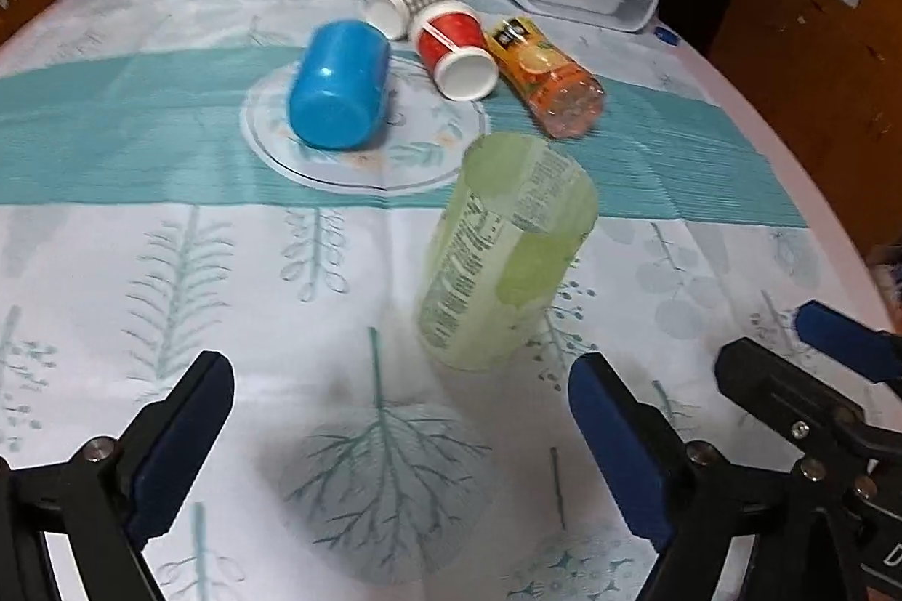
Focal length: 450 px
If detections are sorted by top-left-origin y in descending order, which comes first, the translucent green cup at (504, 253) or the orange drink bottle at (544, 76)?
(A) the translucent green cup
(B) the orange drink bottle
A
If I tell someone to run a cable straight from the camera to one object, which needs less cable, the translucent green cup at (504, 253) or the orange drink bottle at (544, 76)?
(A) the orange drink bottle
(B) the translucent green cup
B
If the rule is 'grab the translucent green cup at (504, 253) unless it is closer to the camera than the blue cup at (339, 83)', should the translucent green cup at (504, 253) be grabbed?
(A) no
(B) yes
A
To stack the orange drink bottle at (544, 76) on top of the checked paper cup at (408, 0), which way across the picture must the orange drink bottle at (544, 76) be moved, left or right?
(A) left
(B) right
A
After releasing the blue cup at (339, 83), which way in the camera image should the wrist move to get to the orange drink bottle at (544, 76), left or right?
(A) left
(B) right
B
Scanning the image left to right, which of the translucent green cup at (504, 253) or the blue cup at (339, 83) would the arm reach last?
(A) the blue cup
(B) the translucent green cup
B
